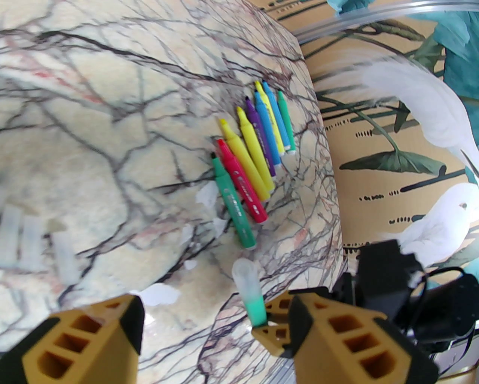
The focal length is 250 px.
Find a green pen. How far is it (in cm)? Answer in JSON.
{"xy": [223, 180], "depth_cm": 26.5}
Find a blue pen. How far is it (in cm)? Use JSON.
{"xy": [273, 102], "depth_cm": 38.0}
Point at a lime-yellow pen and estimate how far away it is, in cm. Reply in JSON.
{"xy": [233, 140], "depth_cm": 28.8}
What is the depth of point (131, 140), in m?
0.20
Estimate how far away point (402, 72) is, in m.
0.50
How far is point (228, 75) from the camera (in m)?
0.32
